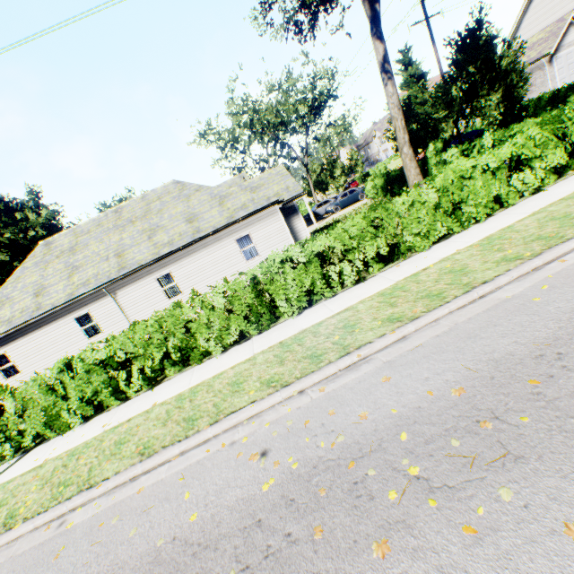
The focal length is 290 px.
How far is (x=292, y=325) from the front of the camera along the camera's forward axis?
765cm

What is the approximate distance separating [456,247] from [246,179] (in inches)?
995

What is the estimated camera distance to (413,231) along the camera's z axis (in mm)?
8148

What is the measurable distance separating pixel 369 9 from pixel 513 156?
32.4ft

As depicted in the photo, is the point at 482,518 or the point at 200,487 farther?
the point at 200,487

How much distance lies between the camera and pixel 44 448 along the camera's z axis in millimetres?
7473

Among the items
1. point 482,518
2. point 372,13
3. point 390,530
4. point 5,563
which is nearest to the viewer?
point 482,518

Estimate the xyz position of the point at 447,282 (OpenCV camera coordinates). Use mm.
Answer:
(3356, -85, 6016)

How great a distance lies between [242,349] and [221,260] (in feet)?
32.5

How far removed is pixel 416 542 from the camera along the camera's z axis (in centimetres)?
242

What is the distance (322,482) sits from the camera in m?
3.30

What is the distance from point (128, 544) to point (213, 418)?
6.38 feet

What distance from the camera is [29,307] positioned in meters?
16.1

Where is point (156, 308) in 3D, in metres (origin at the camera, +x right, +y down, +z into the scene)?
(-7.57, 1.28, 16.66)

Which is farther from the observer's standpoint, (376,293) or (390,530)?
(376,293)

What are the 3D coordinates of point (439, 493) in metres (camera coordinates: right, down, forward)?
(1.42, 1.92, 2.67)

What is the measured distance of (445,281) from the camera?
6.12m

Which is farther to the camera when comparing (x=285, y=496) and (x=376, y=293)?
(x=376, y=293)

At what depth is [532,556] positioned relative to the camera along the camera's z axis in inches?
80.9

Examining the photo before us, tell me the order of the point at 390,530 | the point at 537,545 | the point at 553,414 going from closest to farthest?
the point at 537,545 → the point at 390,530 → the point at 553,414

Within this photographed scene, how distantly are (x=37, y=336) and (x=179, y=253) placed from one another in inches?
360

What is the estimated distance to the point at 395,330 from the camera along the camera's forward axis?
5262 mm
